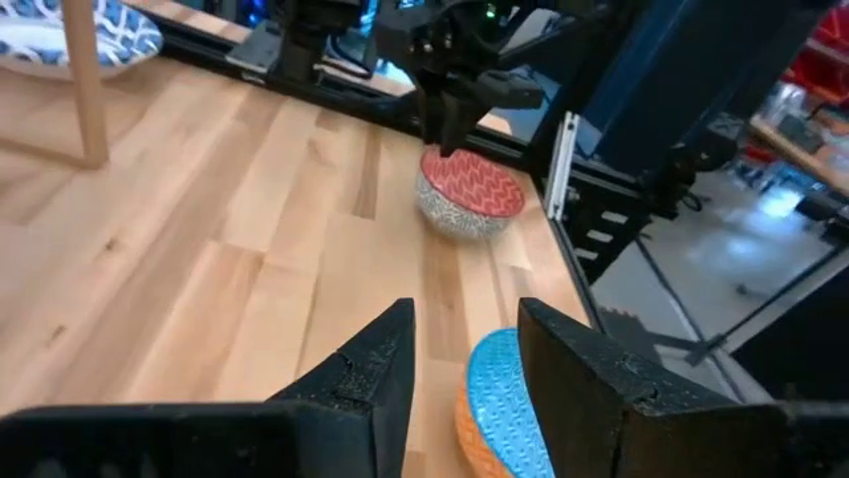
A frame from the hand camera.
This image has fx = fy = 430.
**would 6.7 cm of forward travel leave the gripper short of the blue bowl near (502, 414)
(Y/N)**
Y.

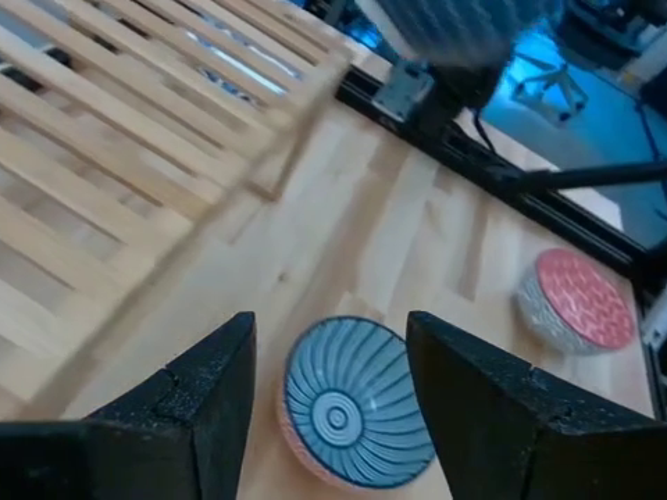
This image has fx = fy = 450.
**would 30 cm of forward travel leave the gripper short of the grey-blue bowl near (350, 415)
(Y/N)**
N.

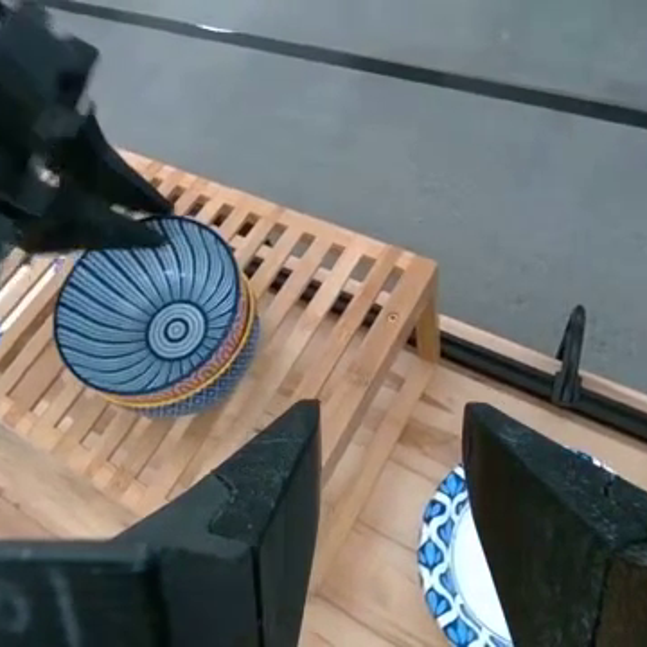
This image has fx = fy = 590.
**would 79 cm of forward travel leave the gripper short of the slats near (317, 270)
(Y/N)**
N.

